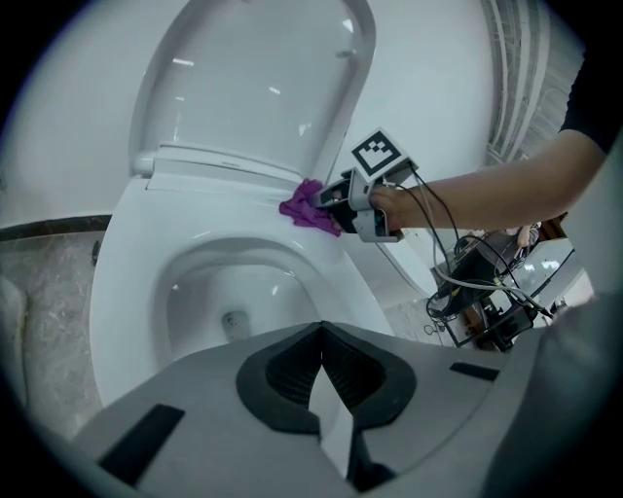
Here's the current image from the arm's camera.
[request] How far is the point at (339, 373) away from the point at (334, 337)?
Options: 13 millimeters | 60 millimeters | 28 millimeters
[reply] 28 millimeters
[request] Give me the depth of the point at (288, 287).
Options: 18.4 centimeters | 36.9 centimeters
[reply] 36.9 centimeters
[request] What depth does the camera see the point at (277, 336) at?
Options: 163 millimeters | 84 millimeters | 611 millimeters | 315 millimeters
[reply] 84 millimeters
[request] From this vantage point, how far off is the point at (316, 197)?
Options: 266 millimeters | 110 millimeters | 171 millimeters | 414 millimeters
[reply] 266 millimeters
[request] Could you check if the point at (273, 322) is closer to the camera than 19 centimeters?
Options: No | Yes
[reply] No
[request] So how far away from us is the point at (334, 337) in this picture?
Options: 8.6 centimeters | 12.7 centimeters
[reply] 8.6 centimeters
